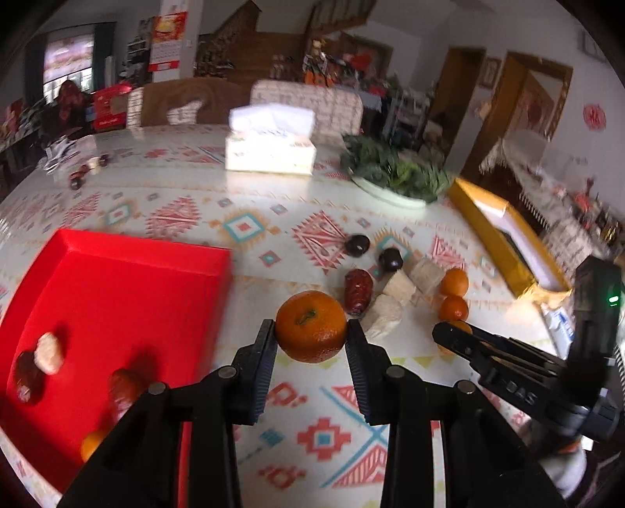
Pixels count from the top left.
**Question:** Teleop here, how wide is the tangerine so I can set the jaws? Use a full sentence.
**Answer:** To grasp the tangerine, the gripper must open about 0.033m.

**Question:** I'm trying to tell which is farther from the camera, the red tray or the tangerine. Use a full sentence.
**Answer:** Measured from the camera, the farther of the red tray and the tangerine is the red tray.

